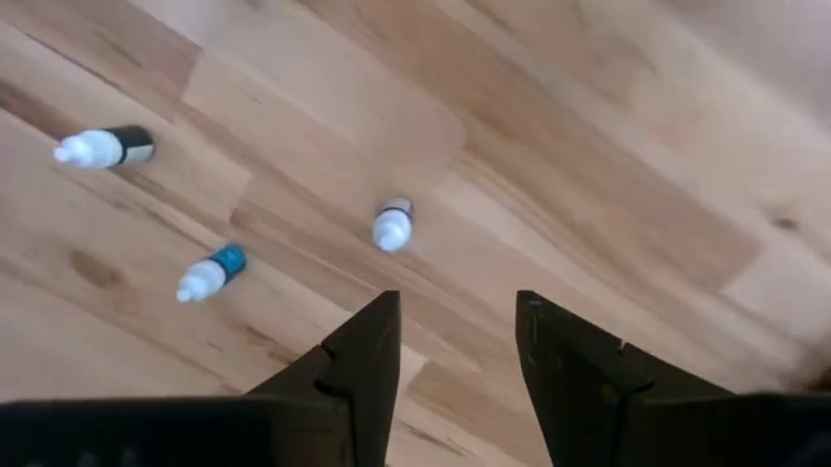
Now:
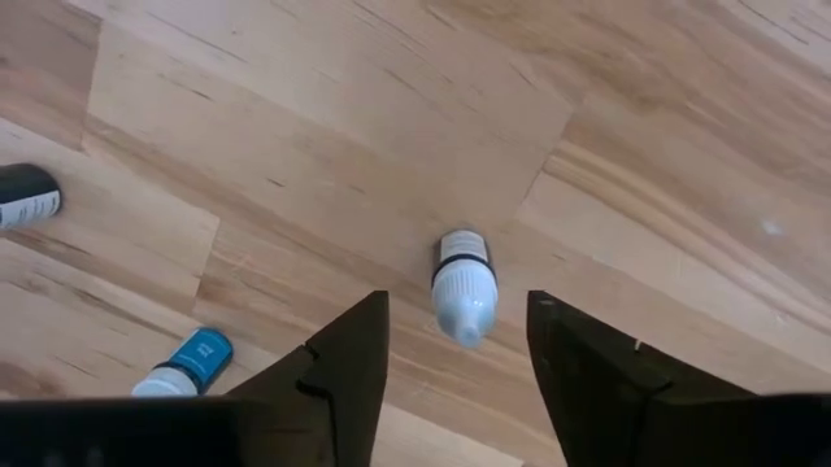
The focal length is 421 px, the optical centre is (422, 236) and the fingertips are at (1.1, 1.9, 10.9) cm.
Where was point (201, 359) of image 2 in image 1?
[228, 260]
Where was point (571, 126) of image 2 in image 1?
[468, 146]
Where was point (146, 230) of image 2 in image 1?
[204, 176]
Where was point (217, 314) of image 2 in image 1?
[239, 236]
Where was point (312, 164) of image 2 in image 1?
[316, 148]
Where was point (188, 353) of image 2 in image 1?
[221, 255]
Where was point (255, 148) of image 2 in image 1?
[282, 135]
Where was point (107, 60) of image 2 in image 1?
[200, 71]
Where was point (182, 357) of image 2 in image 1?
[218, 256]
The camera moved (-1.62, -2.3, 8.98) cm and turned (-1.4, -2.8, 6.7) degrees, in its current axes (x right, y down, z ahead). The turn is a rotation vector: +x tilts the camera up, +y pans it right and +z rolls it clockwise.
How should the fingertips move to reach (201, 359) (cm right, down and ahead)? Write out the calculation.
Same point in image 1: (228, 260)
Lens distortion: small
Without the rotation = (228, 260) rotated by (1.4, 2.8, -6.7) degrees = (256, 270)
Shift in y = 270 - 359 = -89 px
Pixels from centre = 270 - 236 = 34 px
Depth = (focal length * move down - pixels from centre * move ahead) / shift = (421 * (-2.3) - 34 * 8.98) / (-89) = (-968.3 - 305.32) / (-89) = -1273.62 / (-89) = 14.3 cm
Right of the camera = (x - centre x) * depth / focal length = (201 - 422) * 14.3 / 421 = -7.5 cm
Down from the camera = (y - centre y) * depth / focal length = (359 - 236) * 14.3 / 421 = 4.2 cm
From the fingertips = (right, down, depth) - fingertips = (-7.5, 4.2, 14.3) - (1.1, 1.9, 10.9) = (-8.6, 2.3, 3.4) cm
Between the fingers? no
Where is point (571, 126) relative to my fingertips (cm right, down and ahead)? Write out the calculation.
Same point in image 1: (468, 146)
Lens distortion: small
Without the rotation = (468, 146) rotated by (1.4, 2.8, -6.7) degrees = (478, 129)
Shift in x = 478 - 571 = -93 px
Pixels from centre = 478 - 422 = 56 px
Depth = (focal length * move right - pixels from centre * move ahead) / shift = (421 * (-1.62) - 56 * 8.98) / (-93) = (-682.02 - 502.88) / (-93) = -1184.9 / (-93) = 12.7 cm
Right of the camera = (x - centre x) * depth / focal length = (571 - 422) * 12.7 / 421 = 4.5 cm
Down from the camera = (y - centre y) * depth / focal length = (126 - 236) * 12.7 / 421 = -3.3 cm
From the fingertips = (right, down, depth) - fingertips = (4.5, -3.3, 12.7) - (1.1, 1.9, 10.9) = (3.4, -5.2, 1.8) cm
Between the fingers? no
